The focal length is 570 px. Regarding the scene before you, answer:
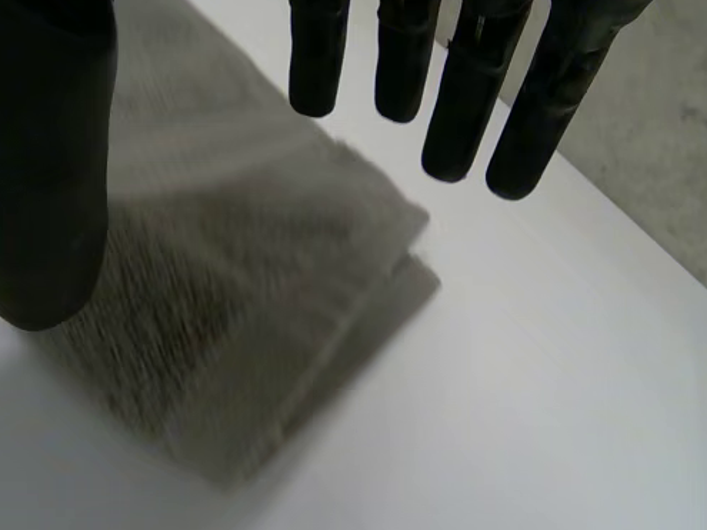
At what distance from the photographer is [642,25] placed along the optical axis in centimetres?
55.4

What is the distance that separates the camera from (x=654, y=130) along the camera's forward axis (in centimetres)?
58.2

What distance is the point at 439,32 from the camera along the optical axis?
629 millimetres

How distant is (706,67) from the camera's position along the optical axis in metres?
0.547

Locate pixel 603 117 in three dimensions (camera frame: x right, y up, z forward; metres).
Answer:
(0.255, 0.151, 0.597)

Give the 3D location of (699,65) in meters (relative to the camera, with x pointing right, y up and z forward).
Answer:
(0.320, 0.186, 0.548)

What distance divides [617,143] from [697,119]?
0.229 ft

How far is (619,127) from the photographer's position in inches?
23.40

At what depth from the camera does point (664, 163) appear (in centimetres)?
58.9

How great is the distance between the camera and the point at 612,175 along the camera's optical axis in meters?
0.613

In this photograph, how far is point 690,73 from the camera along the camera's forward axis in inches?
21.77

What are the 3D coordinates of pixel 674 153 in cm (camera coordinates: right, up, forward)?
(31.7, 11.0, 58.2)

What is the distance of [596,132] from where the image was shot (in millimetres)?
605
